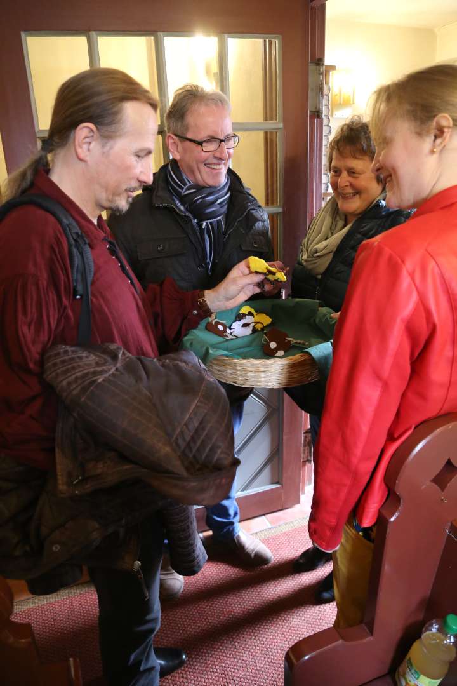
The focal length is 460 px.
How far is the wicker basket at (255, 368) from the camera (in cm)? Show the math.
Opposite edges: (210, 373), (317, 368)
Physical size ≈ 25.4 cm
Size in pixels = √((317 - 210)² + (373 - 368)²) = 107 px
Distance = focal length × physical size / size in pixels = 460 × 25.4 / 107 = 109.2 cm
